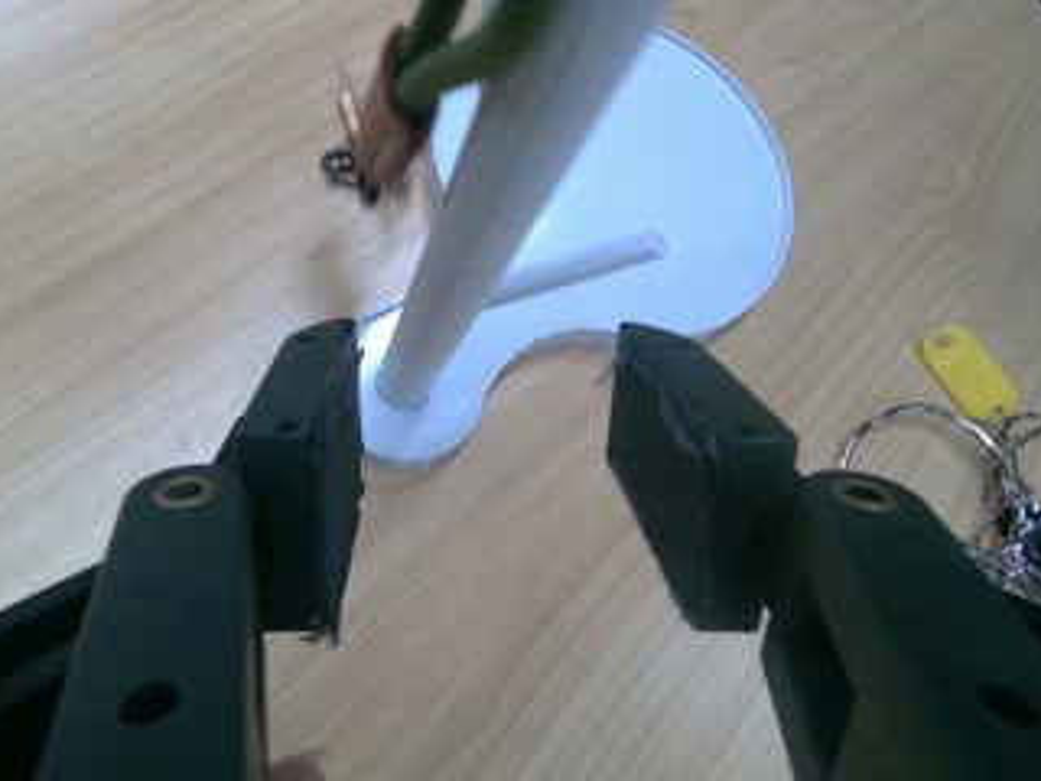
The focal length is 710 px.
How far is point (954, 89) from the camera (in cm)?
39.1
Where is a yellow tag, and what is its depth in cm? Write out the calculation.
Location: (961, 366)
Edge pixels: (935, 332), (1003, 414)
Apparent size = √((1003 - 935)² + (414 - 332)²) = 107 px
Physical size ≈ 4.7 cm
Depth = focal length · physical size / apparent size = 710 · 4.7 / 107 = 31.2 cm
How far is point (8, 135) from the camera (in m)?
0.26
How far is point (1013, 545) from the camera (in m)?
0.29
